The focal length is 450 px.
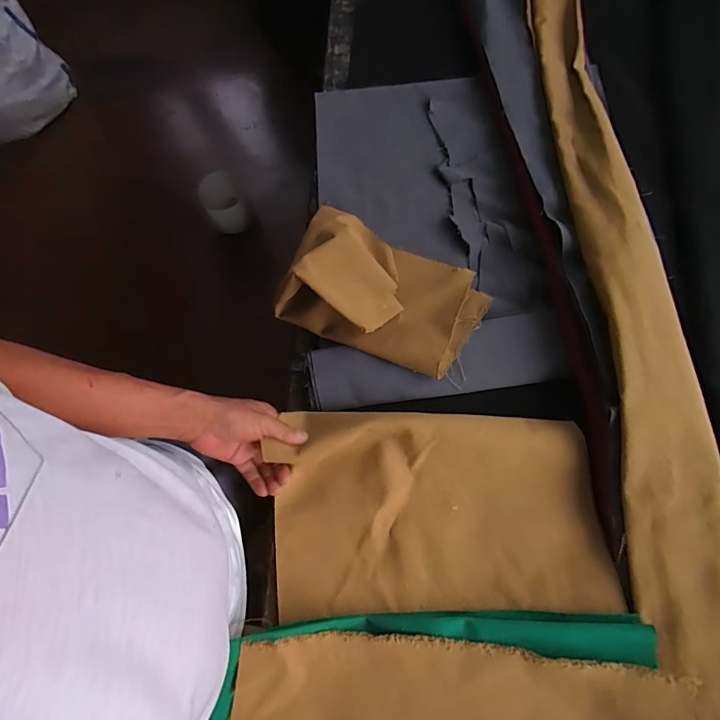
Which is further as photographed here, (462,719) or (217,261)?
(217,261)

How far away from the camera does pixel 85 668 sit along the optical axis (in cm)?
22.3

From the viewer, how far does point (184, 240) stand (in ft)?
5.866

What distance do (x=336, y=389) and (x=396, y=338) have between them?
3.94 inches

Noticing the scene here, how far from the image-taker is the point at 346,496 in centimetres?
53.3

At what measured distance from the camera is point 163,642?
0.282 m

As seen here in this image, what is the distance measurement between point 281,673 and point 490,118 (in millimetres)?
781

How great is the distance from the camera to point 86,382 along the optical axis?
407mm

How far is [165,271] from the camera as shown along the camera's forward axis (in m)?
1.837

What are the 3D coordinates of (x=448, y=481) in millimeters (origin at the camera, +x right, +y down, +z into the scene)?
(106, 145, 537)

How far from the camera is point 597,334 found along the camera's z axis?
0.528 meters

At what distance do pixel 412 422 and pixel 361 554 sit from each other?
0.544ft

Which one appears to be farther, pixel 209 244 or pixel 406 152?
pixel 209 244

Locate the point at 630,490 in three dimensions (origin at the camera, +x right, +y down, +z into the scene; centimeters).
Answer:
(29.6, 14.3, 49.1)

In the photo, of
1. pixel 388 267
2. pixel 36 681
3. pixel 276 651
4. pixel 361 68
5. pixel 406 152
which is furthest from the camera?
pixel 361 68

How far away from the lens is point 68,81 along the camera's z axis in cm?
199.2

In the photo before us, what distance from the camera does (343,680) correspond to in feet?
1.563

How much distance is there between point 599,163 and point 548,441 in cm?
37.4

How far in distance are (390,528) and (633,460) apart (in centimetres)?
27.9

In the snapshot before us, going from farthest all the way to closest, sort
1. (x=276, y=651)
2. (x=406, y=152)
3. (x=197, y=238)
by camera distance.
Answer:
(x=197, y=238) → (x=406, y=152) → (x=276, y=651)

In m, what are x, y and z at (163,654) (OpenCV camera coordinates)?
(-0.123, 0.185, 0.281)

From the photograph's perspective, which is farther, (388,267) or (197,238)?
(197,238)

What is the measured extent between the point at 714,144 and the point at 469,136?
0.322 m
